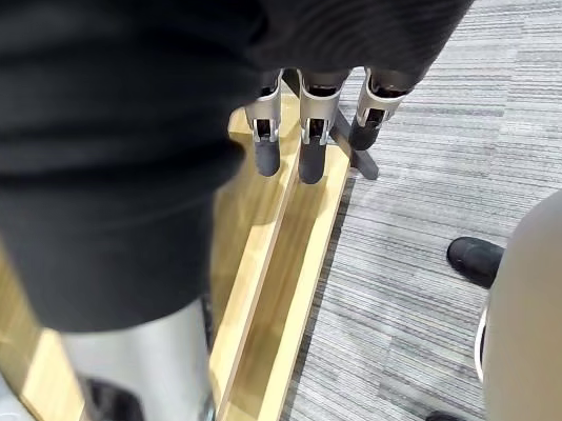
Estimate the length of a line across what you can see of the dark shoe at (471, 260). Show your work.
Physical size ≈ 6.3 cm
Edge pixels: (466, 278), (479, 239)
Size in the image = √((479 − 466)² + (278 − 239)²) = 41 px
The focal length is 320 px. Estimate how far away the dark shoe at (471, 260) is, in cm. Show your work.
Depth = focal length × physical size ÷ size in the image = 320 × 6.3 ÷ 41 = 49.2 cm
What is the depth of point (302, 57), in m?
0.068
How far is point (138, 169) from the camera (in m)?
0.044
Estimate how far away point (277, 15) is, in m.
0.053
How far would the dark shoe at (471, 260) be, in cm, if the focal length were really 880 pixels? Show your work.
Depth = focal length × physical size ÷ size in the image = 880 × 6.3 ÷ 41 = 135.2 cm
